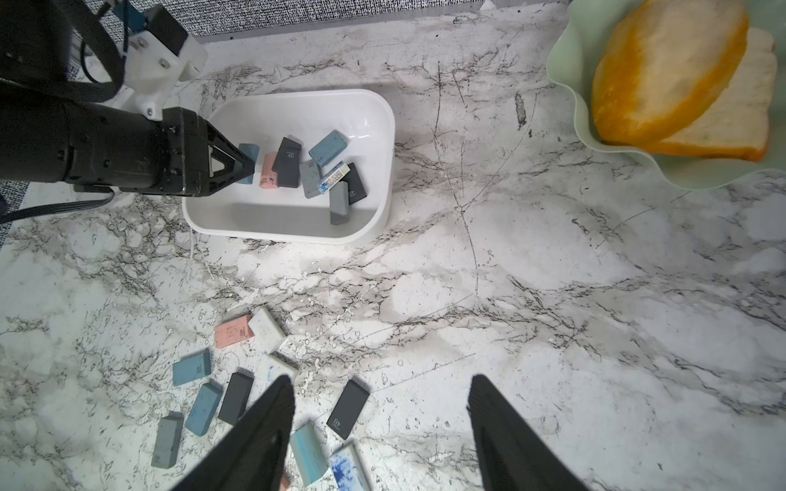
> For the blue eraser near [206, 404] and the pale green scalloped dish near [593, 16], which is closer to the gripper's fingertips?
blue eraser
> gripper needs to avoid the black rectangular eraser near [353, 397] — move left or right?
right
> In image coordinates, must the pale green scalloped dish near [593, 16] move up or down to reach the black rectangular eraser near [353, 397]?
down
